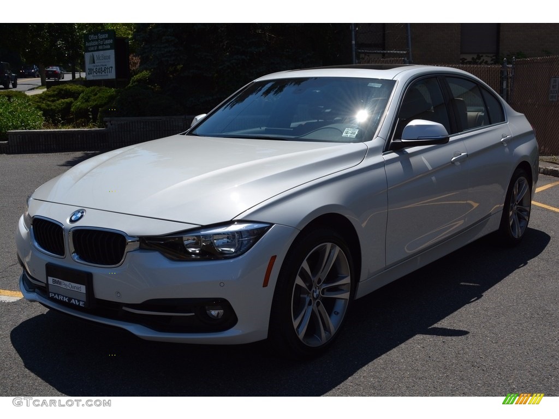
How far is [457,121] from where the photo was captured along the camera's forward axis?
533 centimetres

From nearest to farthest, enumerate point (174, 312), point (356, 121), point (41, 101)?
point (174, 312) < point (356, 121) < point (41, 101)

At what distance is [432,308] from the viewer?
4.72 metres

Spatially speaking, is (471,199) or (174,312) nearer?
(174,312)

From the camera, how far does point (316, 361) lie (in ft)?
12.5

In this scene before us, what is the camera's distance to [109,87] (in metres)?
17.3

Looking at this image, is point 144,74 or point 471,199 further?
point 144,74

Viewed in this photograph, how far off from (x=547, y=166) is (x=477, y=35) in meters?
9.82

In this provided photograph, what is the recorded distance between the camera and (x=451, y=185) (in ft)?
16.0

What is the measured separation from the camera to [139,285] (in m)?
3.27

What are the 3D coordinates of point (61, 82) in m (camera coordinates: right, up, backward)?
(-8.41, 4.91, -25.03)

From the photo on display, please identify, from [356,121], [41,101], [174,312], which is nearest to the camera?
[174,312]

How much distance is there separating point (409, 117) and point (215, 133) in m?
1.51

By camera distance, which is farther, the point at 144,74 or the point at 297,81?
the point at 144,74

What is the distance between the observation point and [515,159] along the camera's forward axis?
19.5 feet

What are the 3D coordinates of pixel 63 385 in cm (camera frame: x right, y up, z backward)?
(-115, -94, -346)

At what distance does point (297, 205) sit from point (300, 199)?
63 mm

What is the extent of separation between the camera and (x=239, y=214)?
3338mm

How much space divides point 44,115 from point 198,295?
13700 millimetres

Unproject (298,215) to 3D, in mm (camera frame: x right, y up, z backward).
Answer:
(105, -34, -3502)

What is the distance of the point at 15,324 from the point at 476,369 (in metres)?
2.94

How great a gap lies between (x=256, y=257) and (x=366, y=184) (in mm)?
1095

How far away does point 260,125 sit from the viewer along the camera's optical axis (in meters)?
4.95
